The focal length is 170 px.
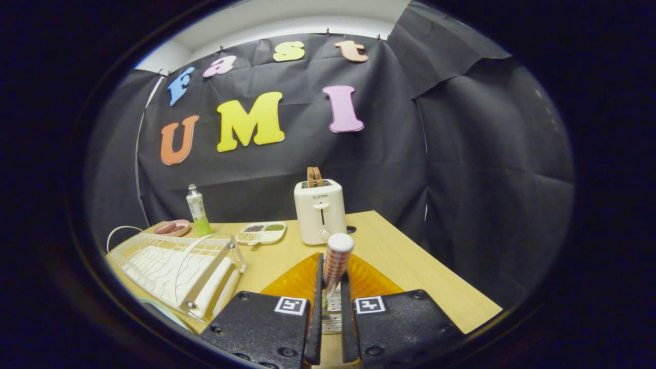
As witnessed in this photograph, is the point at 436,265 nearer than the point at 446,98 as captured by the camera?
Yes

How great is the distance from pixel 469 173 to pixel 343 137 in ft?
1.871

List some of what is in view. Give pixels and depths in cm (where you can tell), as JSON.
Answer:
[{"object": "basket", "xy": [332, 313]}, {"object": "cream toaster", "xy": [320, 210], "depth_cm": 38.4}, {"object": "small pink dish", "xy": [172, 227]}, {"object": "spoon", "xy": [335, 264]}, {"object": "white divided tray", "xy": [261, 232], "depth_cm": 48.8}, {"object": "dish rack", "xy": [175, 266]}]

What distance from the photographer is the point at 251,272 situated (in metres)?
0.289

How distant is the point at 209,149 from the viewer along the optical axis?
61.9cm

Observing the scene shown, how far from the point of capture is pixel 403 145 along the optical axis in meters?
0.734

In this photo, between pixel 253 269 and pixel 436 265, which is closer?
pixel 436 265

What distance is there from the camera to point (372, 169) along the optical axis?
0.739 metres

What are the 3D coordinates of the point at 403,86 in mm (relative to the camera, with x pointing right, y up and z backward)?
(398, 663, -694)

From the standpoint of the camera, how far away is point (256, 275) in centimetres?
27.8

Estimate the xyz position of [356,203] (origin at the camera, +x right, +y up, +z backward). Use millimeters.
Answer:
(108, -78, -749)

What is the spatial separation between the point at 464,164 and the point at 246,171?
921 mm

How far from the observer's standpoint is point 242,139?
64.8 centimetres

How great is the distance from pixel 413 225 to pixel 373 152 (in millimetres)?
490

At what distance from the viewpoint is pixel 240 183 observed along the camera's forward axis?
0.667 metres

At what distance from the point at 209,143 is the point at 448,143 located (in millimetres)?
1105

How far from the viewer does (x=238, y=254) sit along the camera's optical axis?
0.975 ft

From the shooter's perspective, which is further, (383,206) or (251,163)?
(383,206)
